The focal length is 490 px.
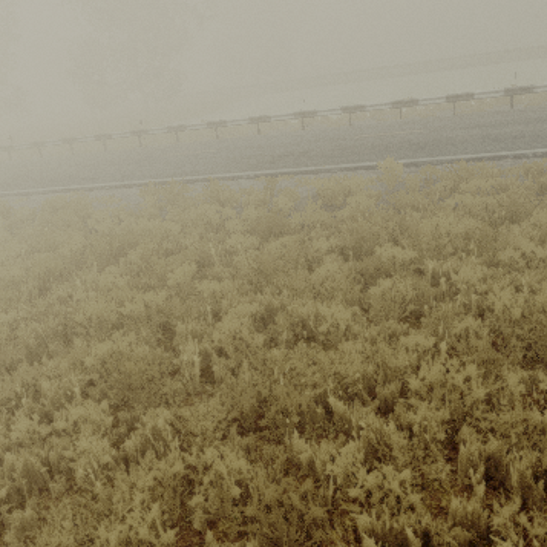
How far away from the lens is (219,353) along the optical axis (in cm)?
621

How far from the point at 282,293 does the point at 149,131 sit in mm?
17934

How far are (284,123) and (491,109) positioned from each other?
348 inches

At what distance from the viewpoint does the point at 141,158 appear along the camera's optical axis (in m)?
18.6

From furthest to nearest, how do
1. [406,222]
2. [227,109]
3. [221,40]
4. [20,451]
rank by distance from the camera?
[221,40] > [227,109] > [406,222] > [20,451]

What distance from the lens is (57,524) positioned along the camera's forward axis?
3797 mm

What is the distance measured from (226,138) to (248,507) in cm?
1936

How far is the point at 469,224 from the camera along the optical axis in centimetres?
798

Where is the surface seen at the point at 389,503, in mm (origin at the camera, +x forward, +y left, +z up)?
(3813, -837, -1647)

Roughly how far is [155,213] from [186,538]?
8445 millimetres

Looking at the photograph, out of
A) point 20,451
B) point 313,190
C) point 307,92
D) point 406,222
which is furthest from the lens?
point 307,92

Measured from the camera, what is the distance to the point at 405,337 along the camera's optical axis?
5.59 m

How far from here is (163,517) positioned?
3.65 meters

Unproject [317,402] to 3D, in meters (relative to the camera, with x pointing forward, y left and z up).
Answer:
(5.07, -0.43, -1.25)

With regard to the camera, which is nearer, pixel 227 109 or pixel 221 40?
pixel 227 109

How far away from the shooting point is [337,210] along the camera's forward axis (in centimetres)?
1052

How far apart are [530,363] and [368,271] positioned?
236 cm

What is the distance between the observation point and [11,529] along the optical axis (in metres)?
4.12

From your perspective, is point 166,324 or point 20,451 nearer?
point 20,451

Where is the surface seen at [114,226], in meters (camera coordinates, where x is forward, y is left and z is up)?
(10.81, 3.60, 1.11)
